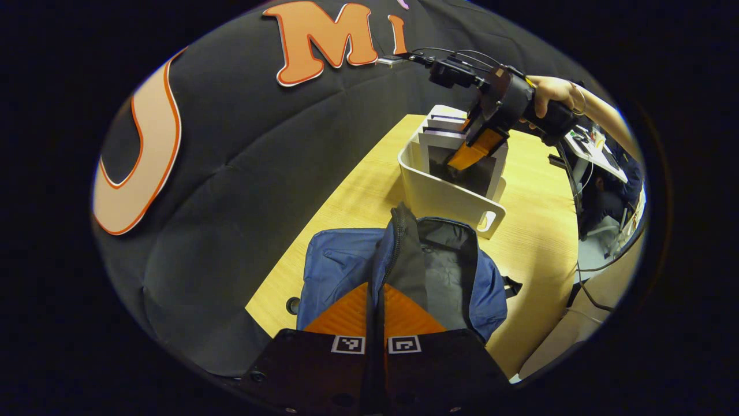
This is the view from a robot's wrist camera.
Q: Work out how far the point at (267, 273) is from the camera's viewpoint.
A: 43.9cm
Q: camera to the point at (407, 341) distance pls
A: 6.2cm
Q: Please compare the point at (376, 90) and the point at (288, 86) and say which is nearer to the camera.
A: The point at (288, 86)
